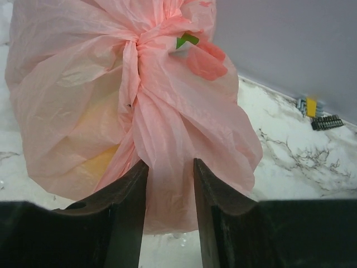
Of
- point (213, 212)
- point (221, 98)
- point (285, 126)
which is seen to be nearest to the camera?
point (213, 212)

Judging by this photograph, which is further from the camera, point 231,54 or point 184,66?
point 231,54

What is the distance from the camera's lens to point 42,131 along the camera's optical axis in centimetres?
15.5

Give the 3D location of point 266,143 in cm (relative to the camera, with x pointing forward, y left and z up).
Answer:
(32.9, -13.0, -1.3)

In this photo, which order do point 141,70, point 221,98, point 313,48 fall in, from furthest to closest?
point 313,48
point 221,98
point 141,70

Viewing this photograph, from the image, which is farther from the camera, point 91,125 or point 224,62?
point 224,62

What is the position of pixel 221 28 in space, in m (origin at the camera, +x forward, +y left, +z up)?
(0.295, -0.057, 0.144)

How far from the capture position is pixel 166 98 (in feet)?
0.44

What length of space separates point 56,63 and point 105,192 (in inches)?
4.17

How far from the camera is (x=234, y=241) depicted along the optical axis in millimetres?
55

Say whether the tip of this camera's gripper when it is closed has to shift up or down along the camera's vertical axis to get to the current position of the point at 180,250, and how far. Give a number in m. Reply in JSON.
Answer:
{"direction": "down", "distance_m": 0.104}

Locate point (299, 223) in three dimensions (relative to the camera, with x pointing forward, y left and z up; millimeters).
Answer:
(32, -17, -13)

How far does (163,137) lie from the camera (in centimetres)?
12.8

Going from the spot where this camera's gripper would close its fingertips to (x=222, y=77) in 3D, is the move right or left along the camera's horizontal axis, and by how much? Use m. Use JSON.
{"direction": "right", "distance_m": 0.040}

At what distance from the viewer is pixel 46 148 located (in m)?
0.15

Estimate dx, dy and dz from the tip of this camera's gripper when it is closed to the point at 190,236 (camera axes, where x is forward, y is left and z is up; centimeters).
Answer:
(9.4, -1.7, -9.3)

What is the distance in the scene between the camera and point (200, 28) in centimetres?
15.0

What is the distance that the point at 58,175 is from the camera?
0.17 m

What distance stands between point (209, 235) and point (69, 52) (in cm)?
14.1

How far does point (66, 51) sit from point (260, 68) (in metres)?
0.29

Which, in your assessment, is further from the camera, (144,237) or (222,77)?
(144,237)

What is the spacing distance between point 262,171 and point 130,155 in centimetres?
23.1

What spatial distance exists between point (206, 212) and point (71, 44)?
0.14 m

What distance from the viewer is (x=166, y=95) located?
13.6cm

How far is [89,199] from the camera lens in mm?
81

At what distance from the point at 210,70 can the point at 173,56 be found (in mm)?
32

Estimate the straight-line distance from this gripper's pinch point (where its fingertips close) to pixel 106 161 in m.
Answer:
0.05
